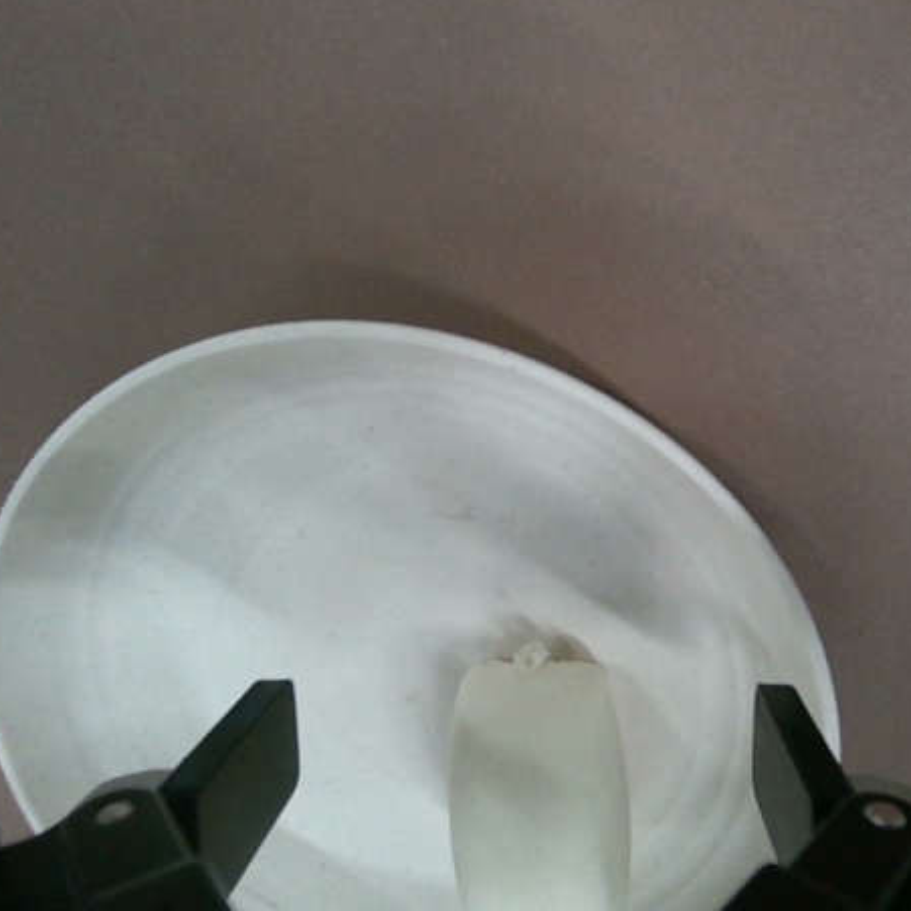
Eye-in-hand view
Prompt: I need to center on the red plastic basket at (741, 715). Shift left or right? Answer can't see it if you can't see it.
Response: can't see it

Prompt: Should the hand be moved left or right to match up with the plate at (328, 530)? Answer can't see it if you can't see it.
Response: Left

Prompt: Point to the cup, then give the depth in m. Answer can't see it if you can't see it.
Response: can't see it

